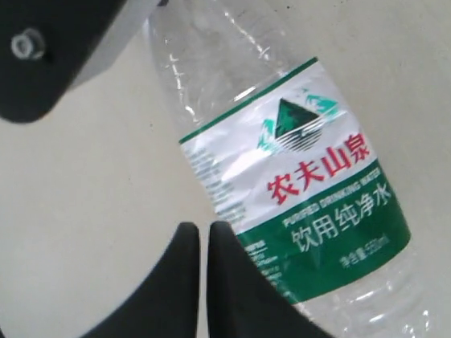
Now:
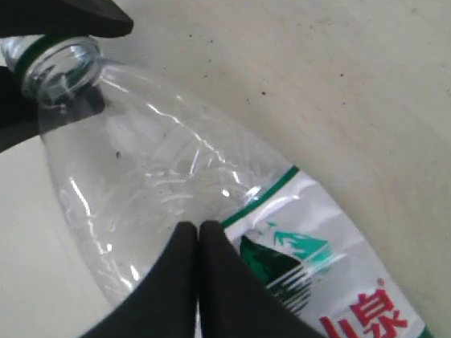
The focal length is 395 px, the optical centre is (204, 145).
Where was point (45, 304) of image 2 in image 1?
[107, 154]
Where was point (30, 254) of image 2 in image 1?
[101, 117]
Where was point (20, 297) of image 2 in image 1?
[85, 149]
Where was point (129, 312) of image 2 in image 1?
on the gripper
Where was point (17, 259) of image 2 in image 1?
[88, 121]
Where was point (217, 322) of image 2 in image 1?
on the gripper
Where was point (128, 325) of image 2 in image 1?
on the gripper
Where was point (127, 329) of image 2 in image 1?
on the gripper
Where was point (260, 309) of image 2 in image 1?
on the gripper
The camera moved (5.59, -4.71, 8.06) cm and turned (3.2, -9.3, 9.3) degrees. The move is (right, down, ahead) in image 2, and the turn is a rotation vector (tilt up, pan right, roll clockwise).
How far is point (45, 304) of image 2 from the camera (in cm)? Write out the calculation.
In image 1: (107, 154)
Lens distortion: small
Corrected for the turn = (107, 154) rotated by (-3.2, 9.3, -9.3) degrees = (177, 186)
Shift in x = 177 − 45 = 132 px
Pixels from centre = 177 − 204 = -27 px
Depth = (focal length × move right − pixels from centre × move ahead) / shift = (395 × 5.59 − (-27) × 8.06) / 132 = (2208.05 − (-217.62)) / 132 = 2425.67 / 132 = 18.4 cm
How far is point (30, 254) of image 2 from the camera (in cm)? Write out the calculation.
In image 1: (101, 117)
Lens distortion: small
Corrected for the turn = (101, 117) rotated by (-3.2, 9.3, -9.3) degrees = (166, 151)
Shift in x = 166 − 30 = 136 px
Pixels from centre = 166 − 204 = -38 px
Depth = (focal length × move right − pixels from centre × move ahead) / shift = (395 × 5.59 − (-38) × 8.06) / 136 = (2208.05 − (-306.28)) / 136 = 2514.33 / 136 = 18.5 cm
